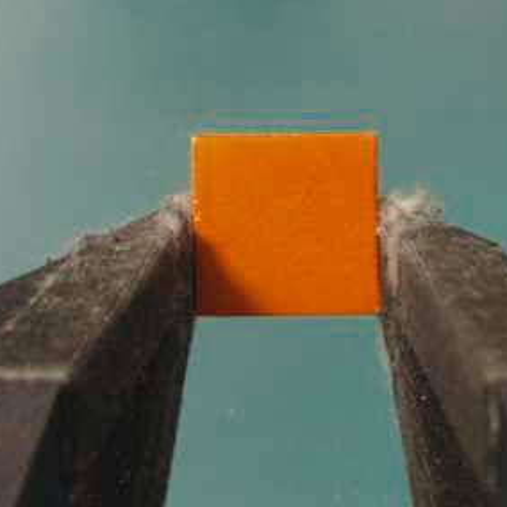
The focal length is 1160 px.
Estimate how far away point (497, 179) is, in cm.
31.7
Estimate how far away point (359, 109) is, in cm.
32.4
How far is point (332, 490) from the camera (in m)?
0.278
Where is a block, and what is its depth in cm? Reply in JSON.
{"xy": [284, 200], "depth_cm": 14.6}
